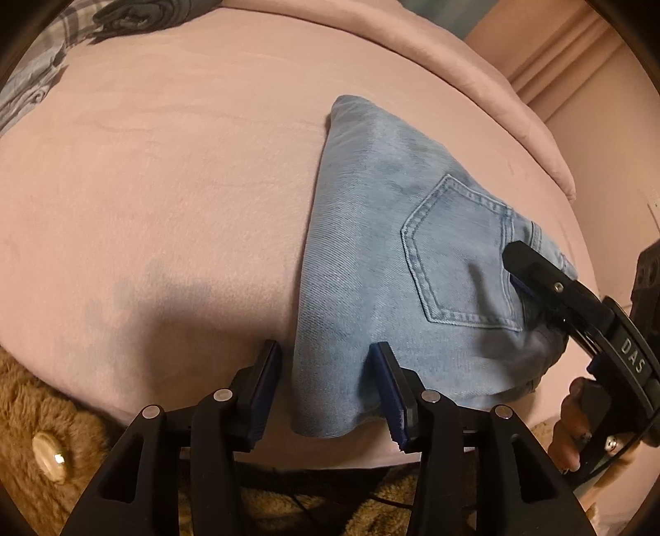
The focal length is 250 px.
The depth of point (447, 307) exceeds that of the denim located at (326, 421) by 0.043 m.
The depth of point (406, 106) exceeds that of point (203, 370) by 0.161 m.
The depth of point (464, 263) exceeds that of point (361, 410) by 0.050 m.
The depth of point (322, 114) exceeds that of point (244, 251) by 0.064 m.
